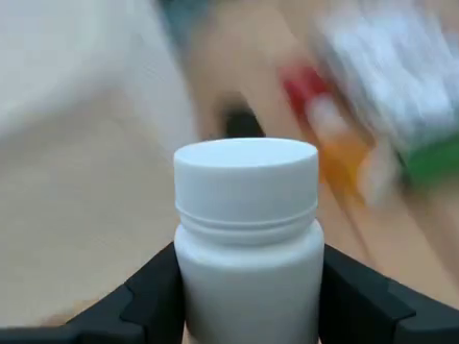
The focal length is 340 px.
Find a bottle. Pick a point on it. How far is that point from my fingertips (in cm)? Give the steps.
Where the fingertips would meet: pixel (241, 250), depth ≈ 11.0 cm
Bottle: pixel (246, 250), depth ≈ 7.6 cm
Forward = object depth − fingertip depth = 7.6 − 11.0 = -3.4 cm
Right of the fingertips ≈ -0.2 cm
Down from the fingertips ≈ -0.6 cm
Distance = √(forward² + right² + down²) = √((-3.4)² + (-0.2)² + (-0.6)²) = 3.5 cm
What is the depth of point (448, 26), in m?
0.395
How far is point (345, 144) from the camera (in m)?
0.327
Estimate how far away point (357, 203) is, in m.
0.307
